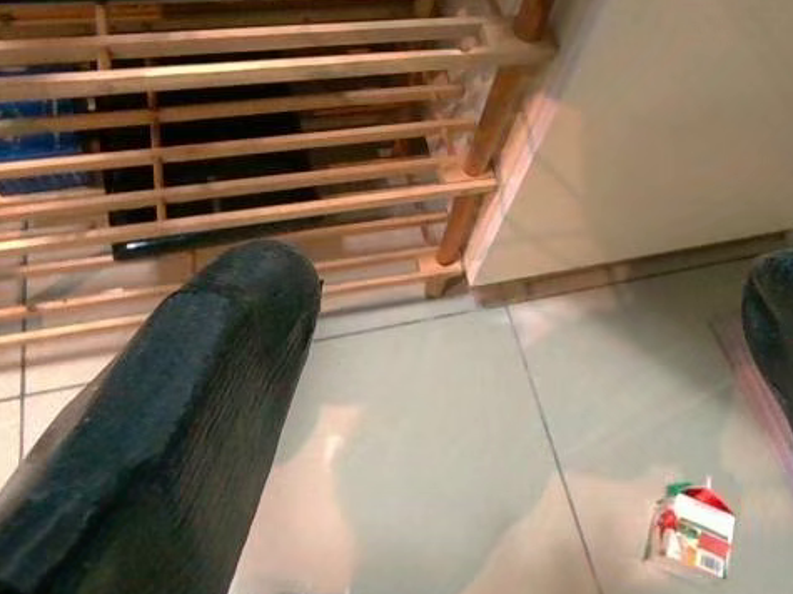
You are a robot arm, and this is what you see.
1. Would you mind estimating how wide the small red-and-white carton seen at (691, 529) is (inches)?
3.7
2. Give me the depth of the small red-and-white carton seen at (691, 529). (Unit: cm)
77.7
